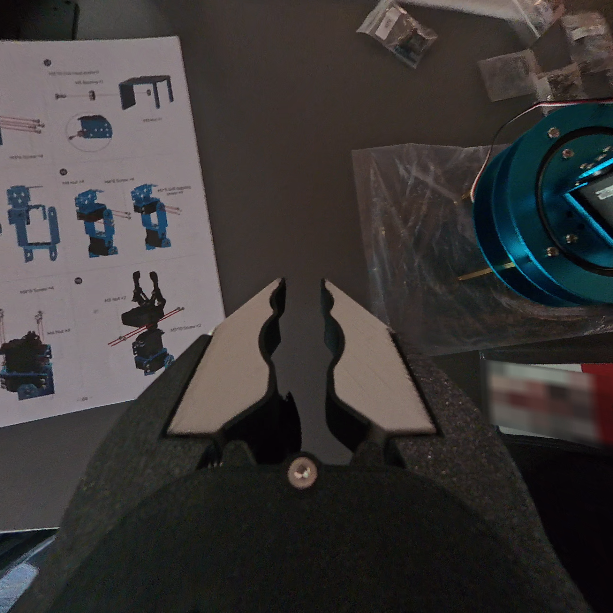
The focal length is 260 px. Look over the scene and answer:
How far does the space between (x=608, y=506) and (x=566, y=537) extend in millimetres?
44

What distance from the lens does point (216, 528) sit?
0.044 m

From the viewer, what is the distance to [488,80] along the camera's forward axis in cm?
23.4

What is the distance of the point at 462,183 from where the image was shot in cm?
22.4

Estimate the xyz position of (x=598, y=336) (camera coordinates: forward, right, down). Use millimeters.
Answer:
(224, 254, 26)

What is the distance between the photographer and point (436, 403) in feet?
0.229

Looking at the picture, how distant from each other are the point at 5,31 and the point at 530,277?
42.0cm

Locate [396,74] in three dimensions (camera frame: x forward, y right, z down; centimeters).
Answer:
(22.7, 7.9, -20.4)

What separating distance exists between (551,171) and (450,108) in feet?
0.421

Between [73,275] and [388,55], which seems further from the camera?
[388,55]

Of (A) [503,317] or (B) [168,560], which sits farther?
(A) [503,317]

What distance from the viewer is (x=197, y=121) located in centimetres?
20.9

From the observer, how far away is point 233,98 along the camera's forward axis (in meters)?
0.213

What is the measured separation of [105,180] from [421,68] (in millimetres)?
283

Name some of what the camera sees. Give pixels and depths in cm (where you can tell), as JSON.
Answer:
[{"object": "clear plastic bag", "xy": [418, 238]}, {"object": "printed instruction sheet", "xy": [93, 212], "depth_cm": 19.6}]

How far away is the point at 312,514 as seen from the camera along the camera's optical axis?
4.6 centimetres

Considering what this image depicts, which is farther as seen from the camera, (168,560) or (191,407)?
(191,407)

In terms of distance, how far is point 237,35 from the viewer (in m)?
0.218
